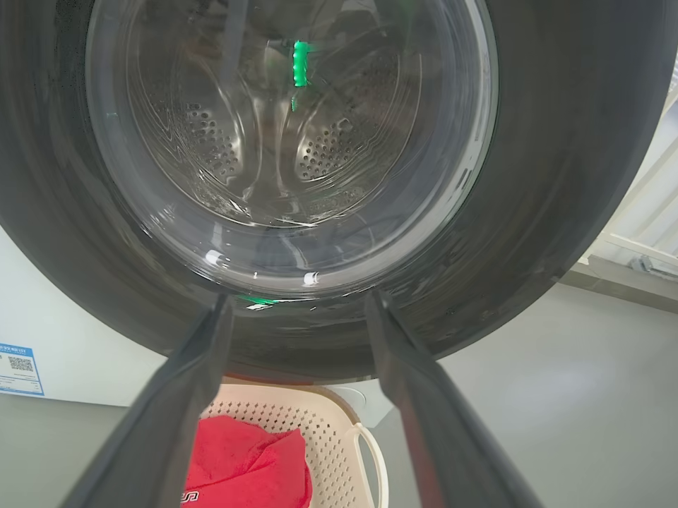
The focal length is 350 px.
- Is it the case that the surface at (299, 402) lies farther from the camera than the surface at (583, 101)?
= Yes.
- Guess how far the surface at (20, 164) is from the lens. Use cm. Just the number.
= 22.0
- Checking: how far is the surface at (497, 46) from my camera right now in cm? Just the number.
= 26.5
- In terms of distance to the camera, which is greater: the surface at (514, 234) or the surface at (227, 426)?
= surface at (227, 426)
